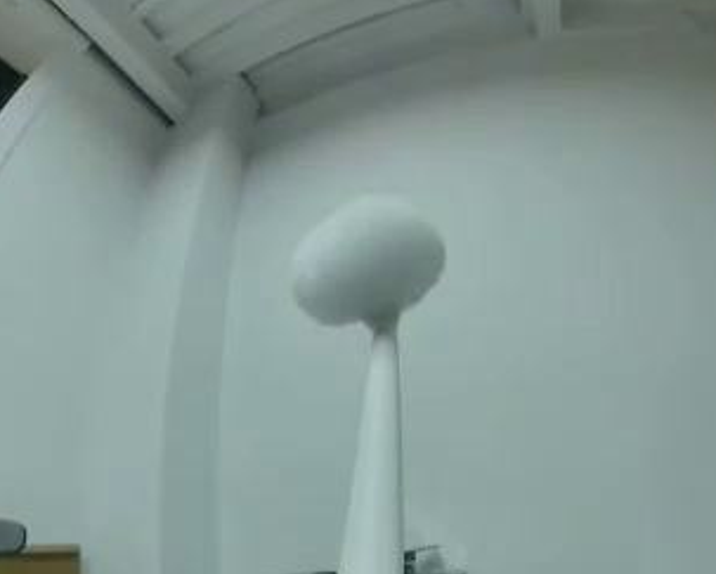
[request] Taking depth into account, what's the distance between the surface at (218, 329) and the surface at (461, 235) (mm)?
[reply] approx. 783 millimetres
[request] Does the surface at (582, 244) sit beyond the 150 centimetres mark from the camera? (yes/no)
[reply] no
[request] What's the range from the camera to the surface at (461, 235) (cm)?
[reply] approx. 97.9 centimetres
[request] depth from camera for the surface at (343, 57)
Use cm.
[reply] approx. 149.9 centimetres
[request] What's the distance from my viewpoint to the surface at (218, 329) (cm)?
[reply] approx. 110.1 centimetres
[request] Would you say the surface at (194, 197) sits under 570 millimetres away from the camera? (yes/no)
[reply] no
